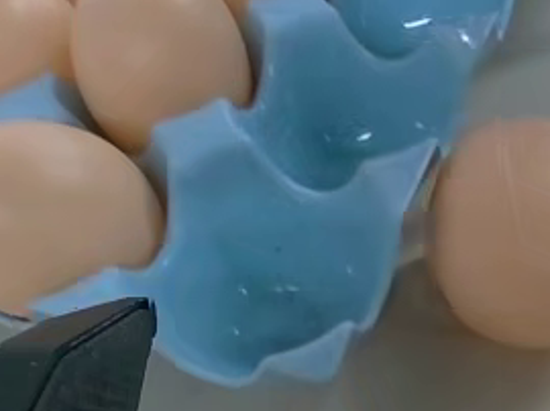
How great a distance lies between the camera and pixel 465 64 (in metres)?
0.18

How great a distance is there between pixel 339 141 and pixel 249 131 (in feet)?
0.10

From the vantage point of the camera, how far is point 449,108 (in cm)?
18.8

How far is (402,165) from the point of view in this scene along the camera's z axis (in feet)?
0.51

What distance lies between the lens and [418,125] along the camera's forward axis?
195 mm

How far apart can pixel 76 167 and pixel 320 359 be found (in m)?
0.07

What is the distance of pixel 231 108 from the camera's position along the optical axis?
0.579 feet

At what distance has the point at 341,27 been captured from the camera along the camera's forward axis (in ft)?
0.65

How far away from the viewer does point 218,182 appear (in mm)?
168

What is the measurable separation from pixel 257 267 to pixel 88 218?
1.43 inches

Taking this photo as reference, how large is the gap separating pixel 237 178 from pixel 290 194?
0.01 m

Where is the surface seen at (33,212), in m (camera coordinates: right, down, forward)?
(-0.044, 0.002, 0.156)

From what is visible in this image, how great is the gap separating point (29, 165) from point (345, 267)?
64 mm

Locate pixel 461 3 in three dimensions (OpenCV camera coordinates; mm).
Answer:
(51, -55, 220)

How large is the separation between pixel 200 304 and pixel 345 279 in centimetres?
3.0

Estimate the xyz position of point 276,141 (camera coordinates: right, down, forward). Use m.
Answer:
(0.001, -0.015, 0.191)

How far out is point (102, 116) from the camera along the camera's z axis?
19.0 cm

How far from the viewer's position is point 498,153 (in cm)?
14.6
